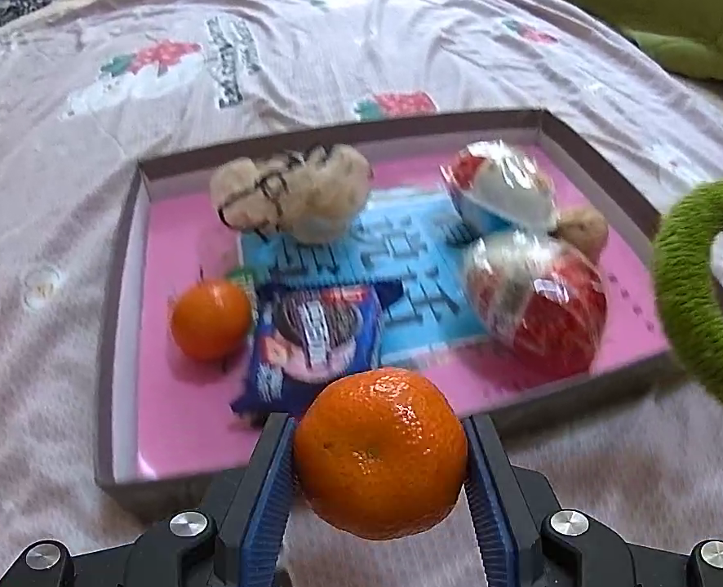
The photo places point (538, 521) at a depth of 7.5 centimetres.
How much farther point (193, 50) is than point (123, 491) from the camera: 33.3 centimetres.
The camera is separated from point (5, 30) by 69.2 centimetres.
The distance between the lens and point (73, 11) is 65.1 centimetres.
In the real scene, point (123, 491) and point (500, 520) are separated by 14.1 centimetres, point to point.
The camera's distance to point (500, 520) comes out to 7.7 centimetres.
